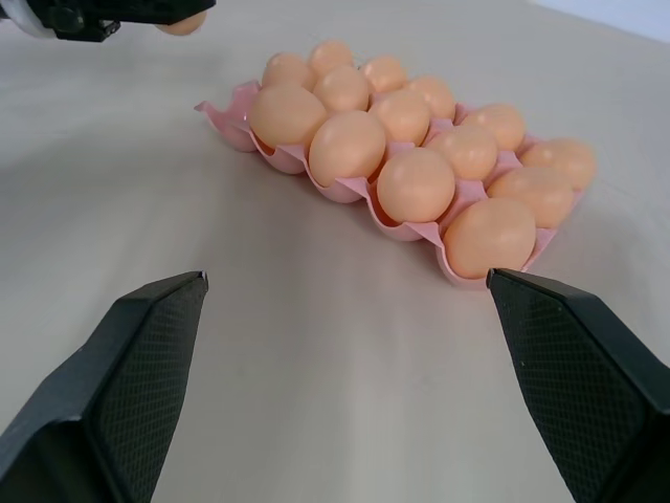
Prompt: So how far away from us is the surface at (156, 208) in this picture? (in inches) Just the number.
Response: 9.7

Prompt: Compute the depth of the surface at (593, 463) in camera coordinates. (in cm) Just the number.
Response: 6.4

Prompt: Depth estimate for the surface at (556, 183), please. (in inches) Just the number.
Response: 8.7

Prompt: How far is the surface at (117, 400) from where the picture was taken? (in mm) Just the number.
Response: 60

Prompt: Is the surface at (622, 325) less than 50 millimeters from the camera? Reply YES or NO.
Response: NO

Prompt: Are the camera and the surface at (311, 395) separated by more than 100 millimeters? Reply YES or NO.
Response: YES

